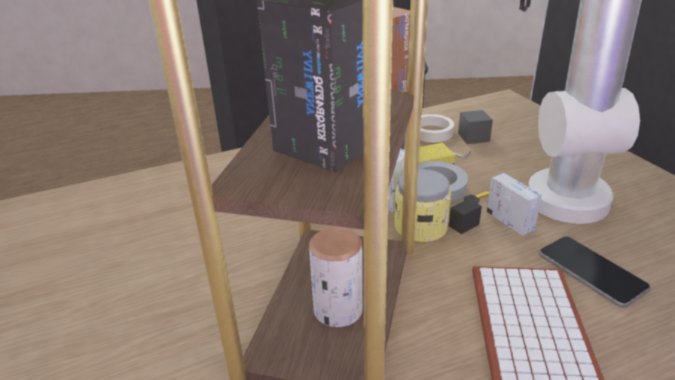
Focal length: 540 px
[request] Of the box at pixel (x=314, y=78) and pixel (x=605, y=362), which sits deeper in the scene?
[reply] Pixel (x=605, y=362).
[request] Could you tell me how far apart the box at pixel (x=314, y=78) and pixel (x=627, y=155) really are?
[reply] 33.9 inches.
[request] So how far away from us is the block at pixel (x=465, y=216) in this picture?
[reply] 34.7 inches.
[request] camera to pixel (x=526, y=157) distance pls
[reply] 43.8 inches.
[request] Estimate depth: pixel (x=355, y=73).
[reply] 20.6 inches.
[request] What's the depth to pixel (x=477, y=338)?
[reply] 28.0 inches.
